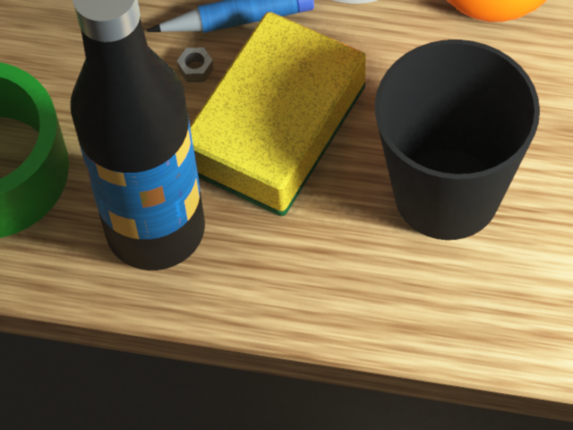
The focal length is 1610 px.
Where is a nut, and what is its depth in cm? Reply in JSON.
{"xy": [192, 57], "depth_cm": 100.8}
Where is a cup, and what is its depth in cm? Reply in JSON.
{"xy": [454, 133], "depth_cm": 95.9}
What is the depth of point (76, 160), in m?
0.98
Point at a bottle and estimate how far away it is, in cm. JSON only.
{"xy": [135, 140], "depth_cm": 81.8}
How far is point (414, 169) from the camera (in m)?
0.86
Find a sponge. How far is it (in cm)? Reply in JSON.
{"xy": [276, 112], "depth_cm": 95.1}
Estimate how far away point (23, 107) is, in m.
0.98
